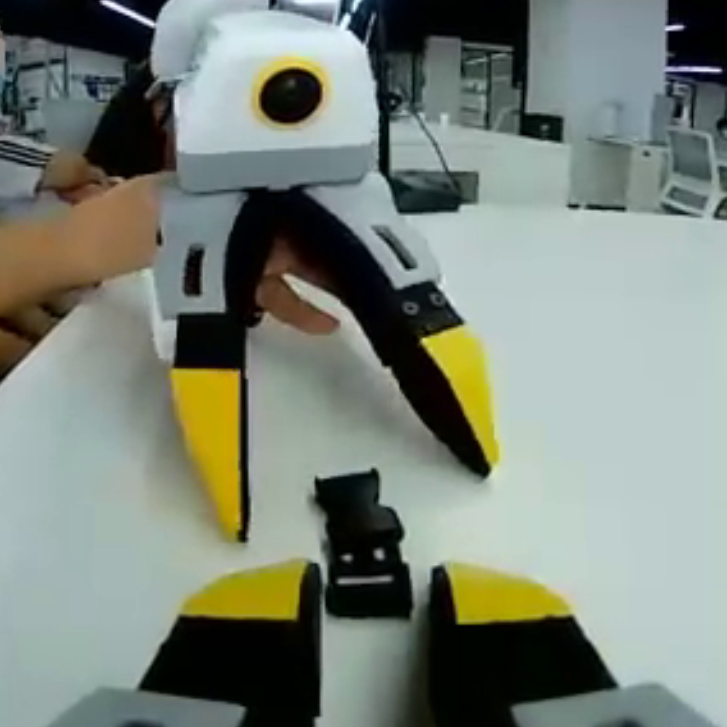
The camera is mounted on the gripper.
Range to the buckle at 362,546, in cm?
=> Somewhere near 13.1 centimeters.
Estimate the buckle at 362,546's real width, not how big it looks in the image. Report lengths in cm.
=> Approximately 1.9 centimeters.
